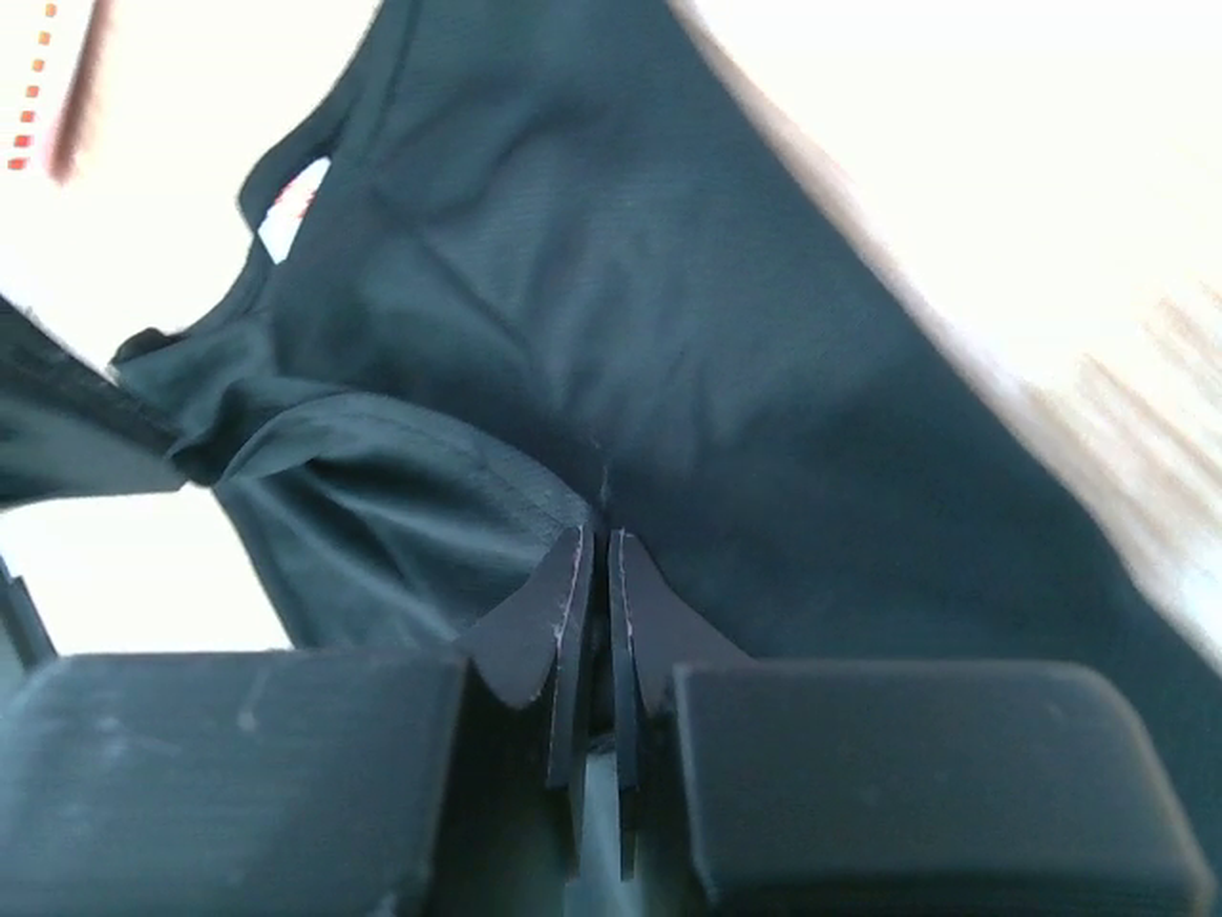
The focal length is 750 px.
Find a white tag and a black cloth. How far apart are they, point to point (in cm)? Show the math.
White tag: at (277, 230), depth ≈ 21.8 cm
Black cloth: at (562, 297), depth ≈ 17.3 cm
Difference in the image plane ≈ 9.1 cm
Depth difference = 21.8 − 17.3 = 4.5 cm
Total distance = √(difference in the image plane² + depth difference²) = √(9.1² + 4.5²) = 10.2 cm
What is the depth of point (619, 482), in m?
0.17
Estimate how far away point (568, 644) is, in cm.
9.7
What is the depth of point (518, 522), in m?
0.18
